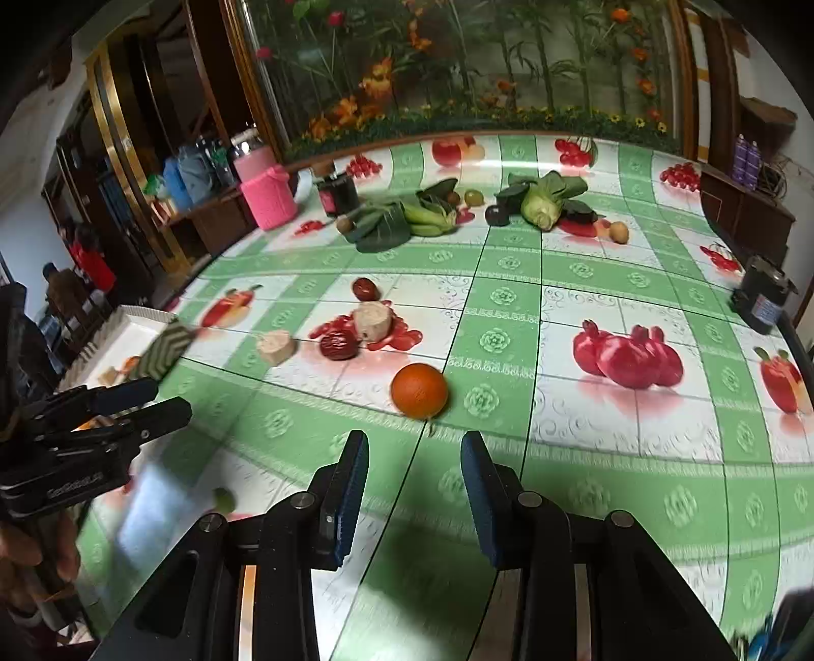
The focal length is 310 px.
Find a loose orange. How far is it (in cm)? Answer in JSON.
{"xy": [418, 389], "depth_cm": 16.1}
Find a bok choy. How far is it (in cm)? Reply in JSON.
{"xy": [545, 204], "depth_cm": 28.4}
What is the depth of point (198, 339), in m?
0.294
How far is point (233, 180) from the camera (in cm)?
124.2
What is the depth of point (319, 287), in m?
0.301
